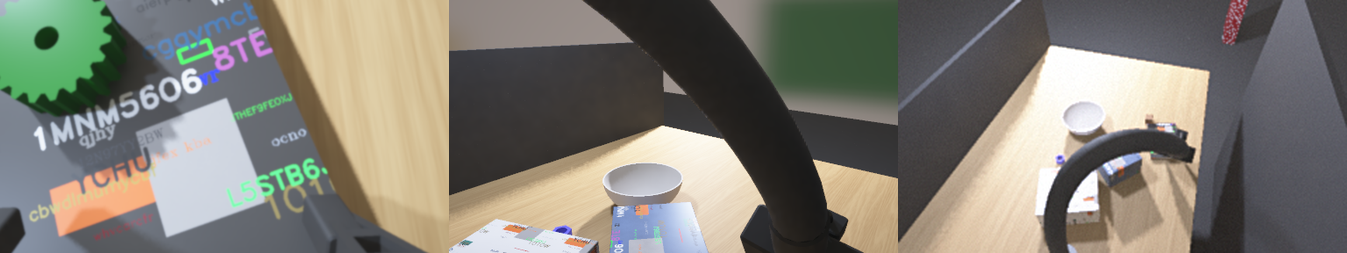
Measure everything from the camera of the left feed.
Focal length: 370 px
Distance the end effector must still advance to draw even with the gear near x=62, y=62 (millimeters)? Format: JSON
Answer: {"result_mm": 27}
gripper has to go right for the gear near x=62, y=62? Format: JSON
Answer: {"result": false}
